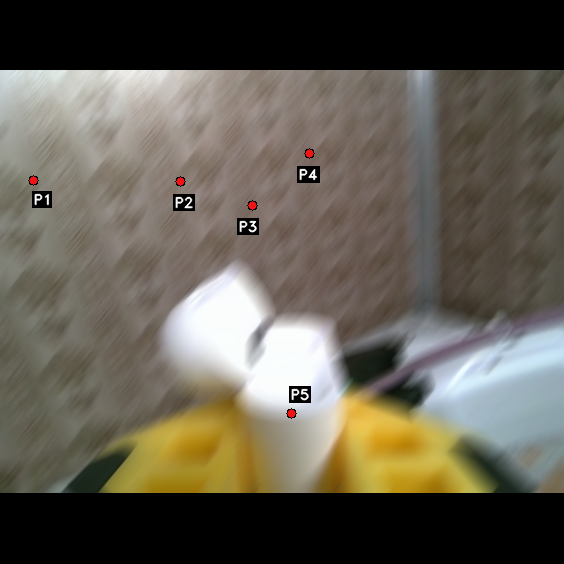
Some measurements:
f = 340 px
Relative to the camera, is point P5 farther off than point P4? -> No.
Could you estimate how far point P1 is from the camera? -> 47.7 cm.
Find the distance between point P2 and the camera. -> 58.2 cm.
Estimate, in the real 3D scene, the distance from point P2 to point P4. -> 27.9 cm.
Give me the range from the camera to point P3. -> 66.2 cm.
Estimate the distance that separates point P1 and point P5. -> 57.0 cm.
